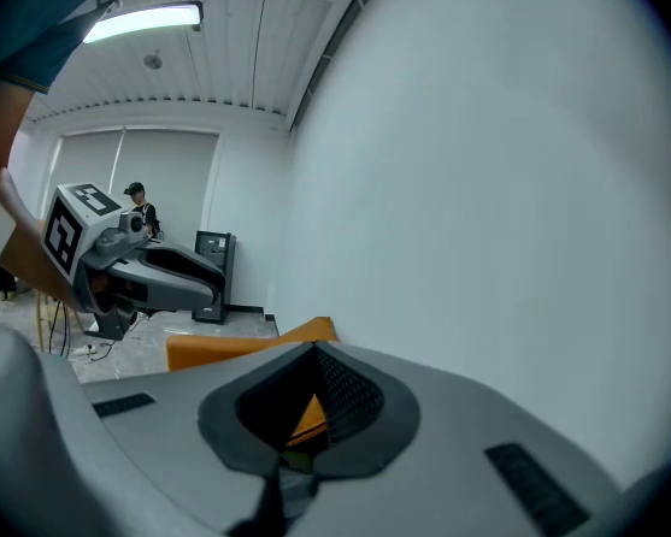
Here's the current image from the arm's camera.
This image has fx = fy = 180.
Q: Assess if the point at x=251, y=198 is at a larger distance from the camera than the point at x=423, y=220. Answer yes or no.
A: Yes
Q: Find the distance between the point at x=206, y=253 and the camera. Round it.
A: Its depth is about 1.6 m.
Q: Depth to the point at x=282, y=267, please. Round it.
A: The point at x=282, y=267 sits about 1.8 m away.
